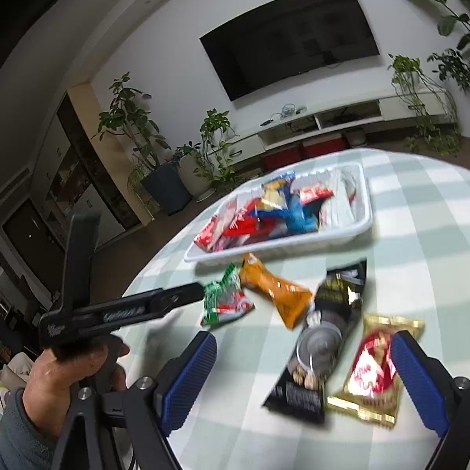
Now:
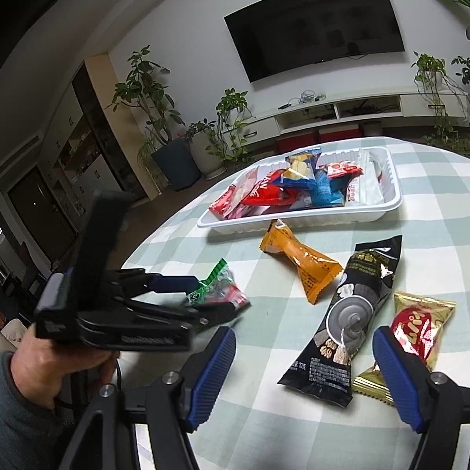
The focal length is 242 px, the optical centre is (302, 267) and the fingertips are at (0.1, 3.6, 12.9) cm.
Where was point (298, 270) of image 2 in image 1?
[273, 300]
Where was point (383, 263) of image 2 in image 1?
[350, 288]
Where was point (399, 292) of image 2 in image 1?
[369, 313]
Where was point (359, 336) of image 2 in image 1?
[329, 360]
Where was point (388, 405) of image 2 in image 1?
[361, 421]
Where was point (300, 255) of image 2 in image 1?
[273, 287]
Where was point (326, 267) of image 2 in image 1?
[298, 296]
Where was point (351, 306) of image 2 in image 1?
[318, 334]
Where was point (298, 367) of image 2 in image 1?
[276, 391]
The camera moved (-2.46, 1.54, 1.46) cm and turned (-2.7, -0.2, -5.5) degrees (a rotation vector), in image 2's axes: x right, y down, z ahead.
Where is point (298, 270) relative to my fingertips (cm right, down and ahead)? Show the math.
Same point in image 1: (273, 300)
Lens distortion: small
Corrected for the turn = (273, 300) rotated by (2.7, 0.2, 5.5) degrees = (272, 286)
Shift in x = 272 - 298 = -26 px
Pixels from centre = 272 - 302 = -30 px
Depth = (focal length * move right - pixels from centre * move ahead) / shift = (242 * (-2.46) - (-30) * 1.46) / (-26) = (-595.32 - (-43.8)) / (-26) = -551.52 / (-26) = 21.2 cm
Right of the camera = (x - centre x) * depth / focal length = (298 - 302) * 21.2 / 242 = -0.4 cm
Down from the camera = (y - centre y) * depth / focal length = (270 - 267) * 21.2 / 242 = 0.3 cm
Offset = (right, down, depth) - fingertips = (-0.4, 0.3, 21.2) - (0.1, 3.6, 12.9) = (-0.5, -3.3, 8.3) cm
Would the fingertips close on that exact spot? no
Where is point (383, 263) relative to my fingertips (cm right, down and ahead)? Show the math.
Same point in image 1: (350, 288)
Lens distortion: too large to triangulate
Estimated depth ≈ 18.4 cm
Right of the camera ≈ 6.4 cm
Down from the camera ≈ -0.3 cm
Offset = (right, down, depth) - fingertips = (6.4, -0.3, 18.4) - (0.1, 3.6, 12.9) = (6.3, -3.9, 5.5) cm
Would the fingertips close on that exact spot? no
